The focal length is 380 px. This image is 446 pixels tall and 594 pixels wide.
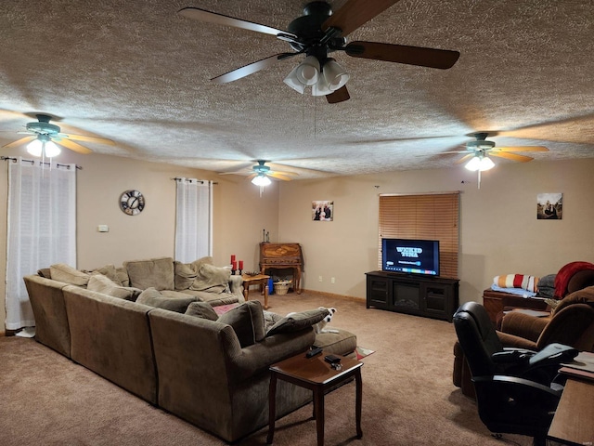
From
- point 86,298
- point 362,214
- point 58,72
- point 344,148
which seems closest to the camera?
point 58,72

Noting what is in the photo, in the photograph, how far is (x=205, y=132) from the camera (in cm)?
419

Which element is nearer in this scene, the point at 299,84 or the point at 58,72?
the point at 299,84

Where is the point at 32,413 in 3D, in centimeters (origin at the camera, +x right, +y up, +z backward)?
(-202, -146, -293)

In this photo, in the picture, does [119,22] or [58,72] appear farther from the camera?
[58,72]

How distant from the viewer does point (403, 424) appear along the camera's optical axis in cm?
286

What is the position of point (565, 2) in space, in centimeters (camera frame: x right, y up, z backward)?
(117, 96, -167)

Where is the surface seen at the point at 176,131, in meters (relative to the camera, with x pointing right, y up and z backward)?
(-1.30, 0.99, -4.15)

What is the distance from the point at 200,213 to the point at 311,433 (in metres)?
4.91

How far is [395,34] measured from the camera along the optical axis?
2004 mm

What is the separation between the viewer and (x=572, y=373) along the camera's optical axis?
184 centimetres

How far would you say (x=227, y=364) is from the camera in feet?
8.07

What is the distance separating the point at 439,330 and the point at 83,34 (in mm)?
5239

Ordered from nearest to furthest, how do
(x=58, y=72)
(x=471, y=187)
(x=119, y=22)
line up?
1. (x=119, y=22)
2. (x=58, y=72)
3. (x=471, y=187)

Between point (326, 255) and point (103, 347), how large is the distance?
195 inches

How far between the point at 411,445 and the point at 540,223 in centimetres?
433

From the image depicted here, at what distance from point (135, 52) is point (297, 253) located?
6046mm

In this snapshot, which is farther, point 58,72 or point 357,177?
point 357,177

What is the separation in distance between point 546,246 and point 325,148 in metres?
3.53

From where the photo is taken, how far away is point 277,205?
8.59 m

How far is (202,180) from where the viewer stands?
6973mm

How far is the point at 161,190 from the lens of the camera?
6406 millimetres

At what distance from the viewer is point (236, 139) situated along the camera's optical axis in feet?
14.8
